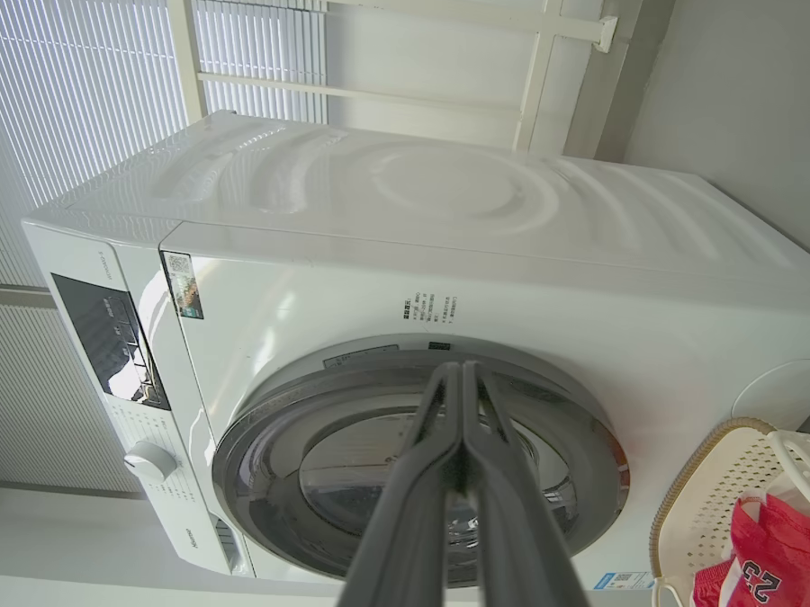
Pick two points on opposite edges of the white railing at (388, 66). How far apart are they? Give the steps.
Physical size: about 91.6 cm
Endpoints: (177, 66), (547, 66)
Size in pixels = 547 - 177 = 370 px
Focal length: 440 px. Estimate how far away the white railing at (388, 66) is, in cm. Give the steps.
Distance from the camera = focal length * physical size / size in pixels = 440 * 91.6 / 370 = 108.9 cm
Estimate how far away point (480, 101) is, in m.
1.22
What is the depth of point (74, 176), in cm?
131.4
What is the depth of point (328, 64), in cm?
117.5
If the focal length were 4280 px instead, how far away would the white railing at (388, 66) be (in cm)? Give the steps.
Distance from the camera = focal length * physical size / size in pixels = 4280 * 91.6 / 370 = 1059.6 cm
